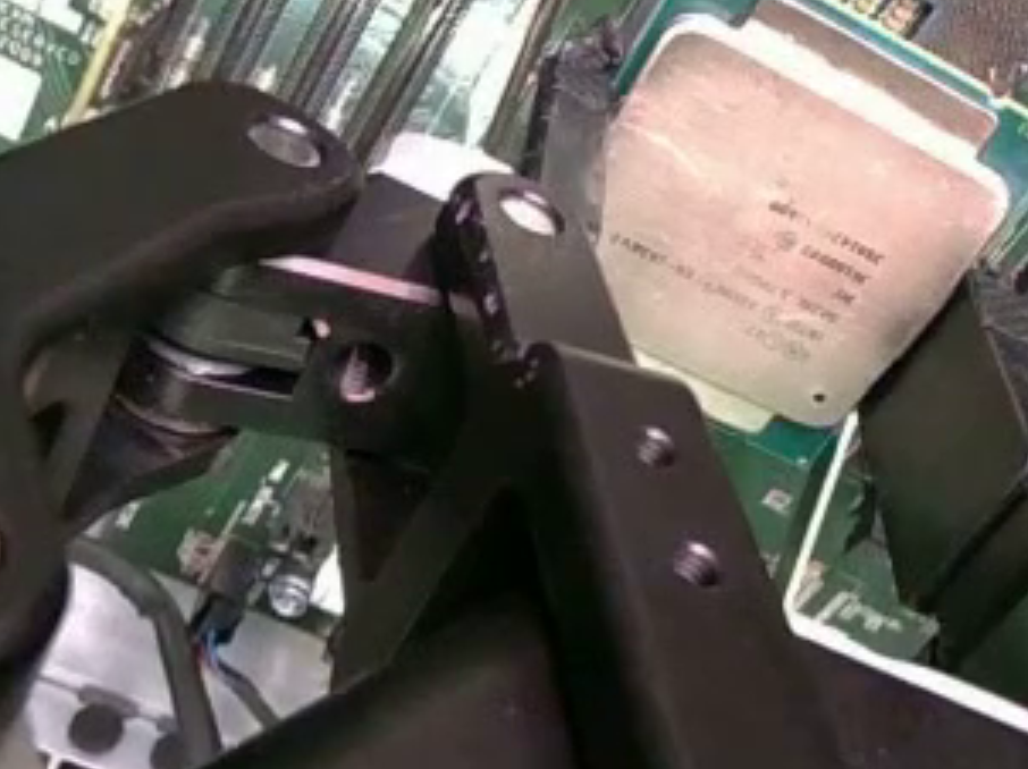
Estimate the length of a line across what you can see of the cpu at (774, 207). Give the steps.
Physical size ≈ 4.2 cm
Edges: (615, 117), (941, 301)
Size in pixels = √((941 - 615)² + (301 - 117)²) = 374 px
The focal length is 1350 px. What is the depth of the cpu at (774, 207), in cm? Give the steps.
Depth = focal length × physical size / size in pixels = 1350 × 4.2 / 374 = 15.2 cm
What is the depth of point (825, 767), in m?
0.07
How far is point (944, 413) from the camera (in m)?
0.14
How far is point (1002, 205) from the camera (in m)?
0.15
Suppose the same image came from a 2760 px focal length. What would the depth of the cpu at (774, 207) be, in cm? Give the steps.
Depth = focal length × physical size / size in pixels = 2760 × 4.2 / 374 = 31.0 cm
